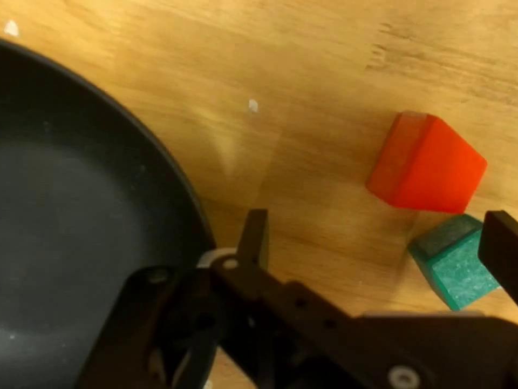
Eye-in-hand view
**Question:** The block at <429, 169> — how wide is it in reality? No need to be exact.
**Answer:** I'd estimate 2 in.

